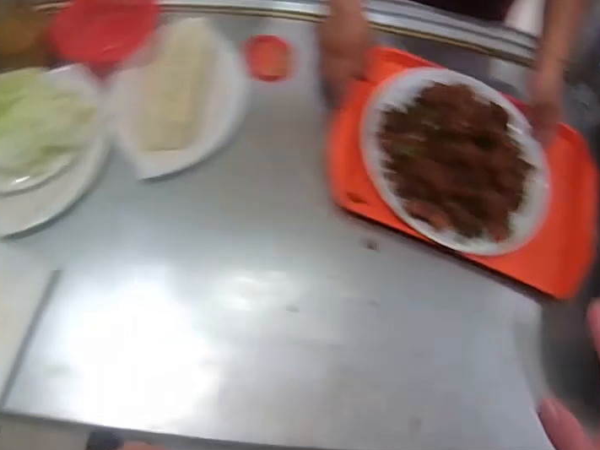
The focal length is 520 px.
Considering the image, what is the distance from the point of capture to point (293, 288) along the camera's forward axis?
67.1cm

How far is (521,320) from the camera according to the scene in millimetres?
682

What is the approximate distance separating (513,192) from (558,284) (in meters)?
0.148

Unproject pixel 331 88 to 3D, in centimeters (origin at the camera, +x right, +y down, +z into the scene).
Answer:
(5.0, -19.7, 73.6)

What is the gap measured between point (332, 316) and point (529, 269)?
0.969ft

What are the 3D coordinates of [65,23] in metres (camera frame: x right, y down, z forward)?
(-0.358, -0.340, 0.736)

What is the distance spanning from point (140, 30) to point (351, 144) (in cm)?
36.7

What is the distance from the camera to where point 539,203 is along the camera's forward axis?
72.3 cm

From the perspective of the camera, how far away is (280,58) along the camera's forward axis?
0.766 metres

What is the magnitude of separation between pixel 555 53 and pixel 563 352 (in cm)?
46.1

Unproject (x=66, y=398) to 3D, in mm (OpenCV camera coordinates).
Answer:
(-296, 220, 590)

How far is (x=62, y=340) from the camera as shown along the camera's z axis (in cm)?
61.1

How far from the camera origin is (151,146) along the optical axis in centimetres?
67.9

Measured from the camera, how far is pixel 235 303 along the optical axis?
66.1 centimetres

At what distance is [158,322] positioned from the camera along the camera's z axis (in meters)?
0.652

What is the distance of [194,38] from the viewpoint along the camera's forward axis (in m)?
0.734
